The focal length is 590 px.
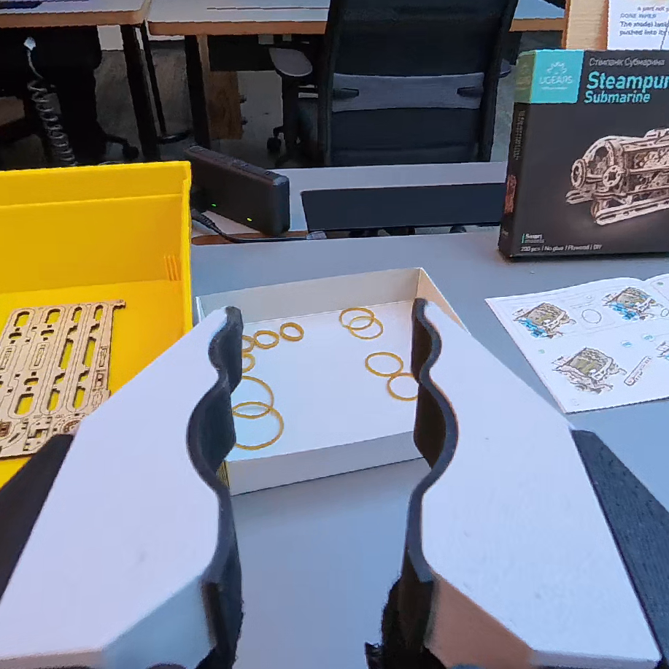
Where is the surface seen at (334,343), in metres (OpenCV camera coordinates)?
(-0.001, 0.010, 0.461)

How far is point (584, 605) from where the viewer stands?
6.6cm

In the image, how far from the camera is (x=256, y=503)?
34.1 centimetres

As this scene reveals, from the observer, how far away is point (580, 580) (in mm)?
69

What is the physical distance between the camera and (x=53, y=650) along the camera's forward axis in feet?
0.202

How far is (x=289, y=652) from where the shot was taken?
0.274 m

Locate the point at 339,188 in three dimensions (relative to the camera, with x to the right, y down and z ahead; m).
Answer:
(0.005, -0.165, 0.690)

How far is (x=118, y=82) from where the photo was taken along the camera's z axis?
3.552 metres

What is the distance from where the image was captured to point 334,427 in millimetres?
390

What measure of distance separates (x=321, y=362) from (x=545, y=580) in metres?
0.375

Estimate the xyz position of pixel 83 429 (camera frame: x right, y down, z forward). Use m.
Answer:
(-0.041, 0.016, 0.094)

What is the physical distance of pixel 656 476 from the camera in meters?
0.365

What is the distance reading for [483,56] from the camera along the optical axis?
1.514 m
